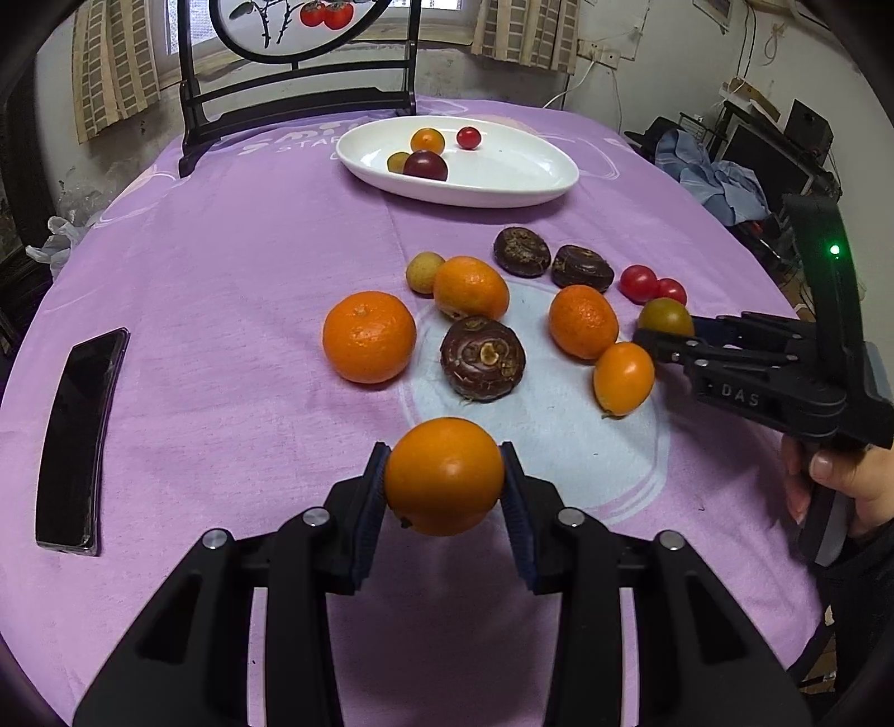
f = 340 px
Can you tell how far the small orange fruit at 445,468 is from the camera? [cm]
9.3

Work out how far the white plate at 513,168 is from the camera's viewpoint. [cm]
34.6

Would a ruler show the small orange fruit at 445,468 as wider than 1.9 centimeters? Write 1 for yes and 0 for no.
1

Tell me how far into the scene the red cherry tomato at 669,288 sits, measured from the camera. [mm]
219

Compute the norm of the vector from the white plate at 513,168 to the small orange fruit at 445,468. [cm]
37.2

